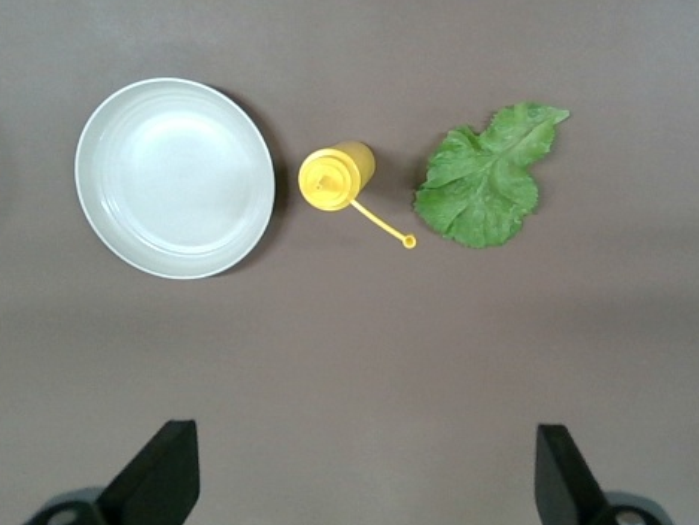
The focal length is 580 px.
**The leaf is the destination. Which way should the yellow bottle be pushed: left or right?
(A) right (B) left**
(A)

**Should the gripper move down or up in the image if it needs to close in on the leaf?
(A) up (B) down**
(A)

